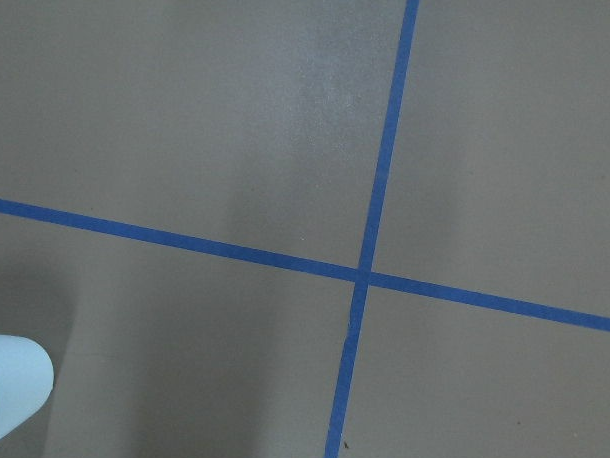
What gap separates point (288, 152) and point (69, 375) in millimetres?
226

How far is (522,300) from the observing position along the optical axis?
0.347 meters

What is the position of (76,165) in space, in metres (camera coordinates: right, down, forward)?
(-0.172, -0.048, 0.348)

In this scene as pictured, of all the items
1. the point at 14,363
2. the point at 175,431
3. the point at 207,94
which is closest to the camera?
the point at 14,363

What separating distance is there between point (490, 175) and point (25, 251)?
0.355 m

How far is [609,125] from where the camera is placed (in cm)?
36.8

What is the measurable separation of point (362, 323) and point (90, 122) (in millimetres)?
256

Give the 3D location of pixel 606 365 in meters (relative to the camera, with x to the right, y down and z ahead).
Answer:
(0.226, 0.102, 0.343)

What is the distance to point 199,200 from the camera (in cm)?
34.8

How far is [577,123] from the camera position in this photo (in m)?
0.367

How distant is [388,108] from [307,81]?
6.7 cm

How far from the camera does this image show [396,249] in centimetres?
34.9

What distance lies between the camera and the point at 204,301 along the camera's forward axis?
338 millimetres

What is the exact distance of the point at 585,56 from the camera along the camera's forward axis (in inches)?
14.77

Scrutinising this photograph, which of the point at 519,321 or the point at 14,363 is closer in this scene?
the point at 14,363

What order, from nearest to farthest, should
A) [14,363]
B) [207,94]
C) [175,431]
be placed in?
[14,363] → [175,431] → [207,94]

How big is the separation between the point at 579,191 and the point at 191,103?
0.310 meters

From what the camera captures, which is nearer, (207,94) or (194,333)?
(194,333)

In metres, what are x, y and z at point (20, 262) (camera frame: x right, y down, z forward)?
(-0.208, 0.024, 0.337)

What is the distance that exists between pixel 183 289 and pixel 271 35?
0.690 ft

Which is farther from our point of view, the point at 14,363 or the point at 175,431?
the point at 175,431

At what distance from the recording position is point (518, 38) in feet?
1.231

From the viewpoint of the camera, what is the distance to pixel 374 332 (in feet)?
1.115
